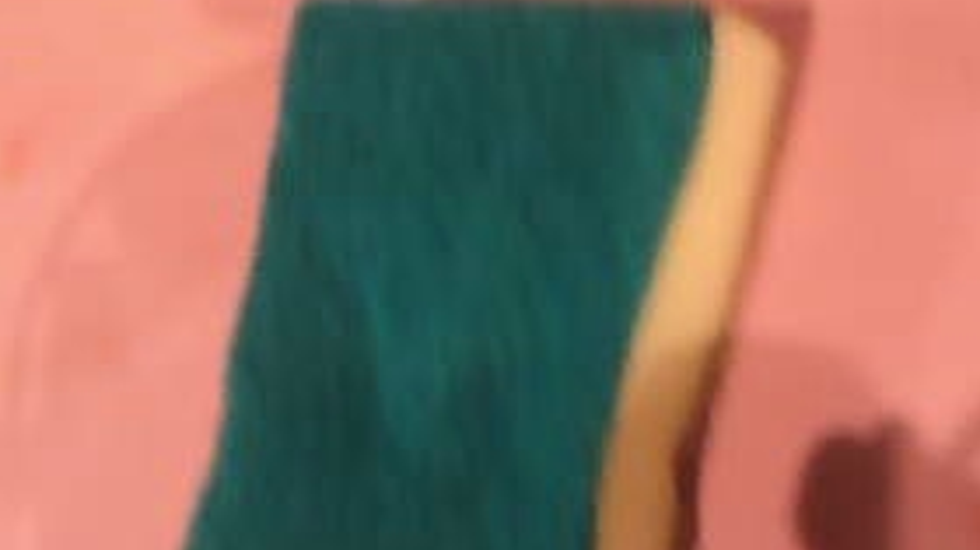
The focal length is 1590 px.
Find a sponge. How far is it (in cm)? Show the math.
Position in the image: (512, 180)
Edges: (242, 314), (693, 414)
Size in the image = √((693 − 242)² + (414 − 314)²) = 462 px
Real size ≈ 6.9 cm
Depth = focal length × real size ÷ size in the image = 1590 × 6.9 ÷ 462 = 23.7 cm
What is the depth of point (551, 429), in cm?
20.9
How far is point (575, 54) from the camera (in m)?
0.217
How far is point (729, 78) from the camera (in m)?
0.208
